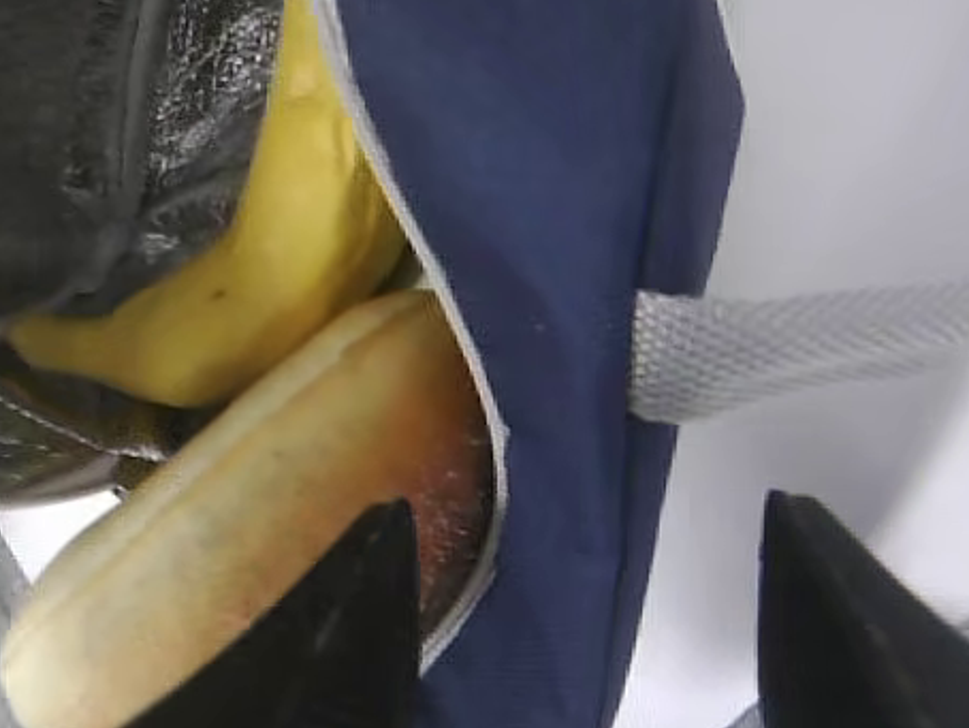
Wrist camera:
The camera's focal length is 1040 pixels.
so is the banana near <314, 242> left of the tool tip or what yes
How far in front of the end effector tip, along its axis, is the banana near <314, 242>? approximately 12.3 centimetres
